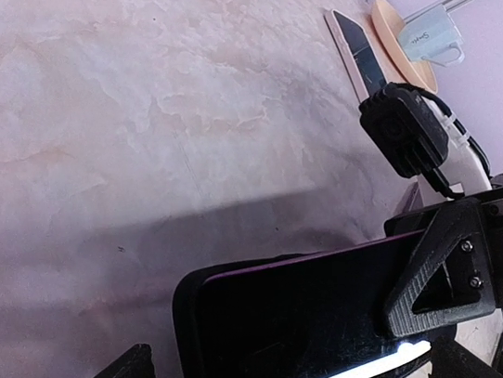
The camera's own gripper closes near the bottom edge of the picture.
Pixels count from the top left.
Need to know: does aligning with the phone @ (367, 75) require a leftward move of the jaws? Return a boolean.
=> false
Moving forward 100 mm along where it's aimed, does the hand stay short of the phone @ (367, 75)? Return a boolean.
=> true
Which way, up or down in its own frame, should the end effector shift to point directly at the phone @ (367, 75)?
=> up
